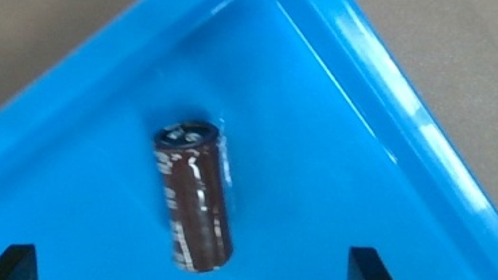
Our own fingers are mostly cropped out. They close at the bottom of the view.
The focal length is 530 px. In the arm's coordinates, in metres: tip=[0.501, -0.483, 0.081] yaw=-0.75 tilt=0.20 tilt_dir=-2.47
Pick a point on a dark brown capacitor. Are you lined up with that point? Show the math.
Dark brown capacitor: at (193, 197)
Spot straight below the gripper: (204, 184)
Error right in the image ≈ -0.004 m
Error up in the image ≈ -0.006 m
Image right, in the arm's axes = (cos(yaw), sin(yaw)) = (cos(-0.75), sin(-0.75)) = (0.732, -0.682)
Image up, in the arm's axes = (-sin(yaw), cos(yaw)) = (0.682, 0.732)
Move = error right · image right + error up · image up = -0.004 · (0.732, -0.682) + (-0.006) · (0.682, 0.732) = (-0.007, -0.002) m
Goal = tip + move = (0.501, -0.483) + (-0.007, -0.002) = (0.494, -0.485) m
Distance to move = √((-0.007)² + (-0.002)²) = 0.007 m
Lined up (within 0.02 m)? 0.007 < 0.02, so yes
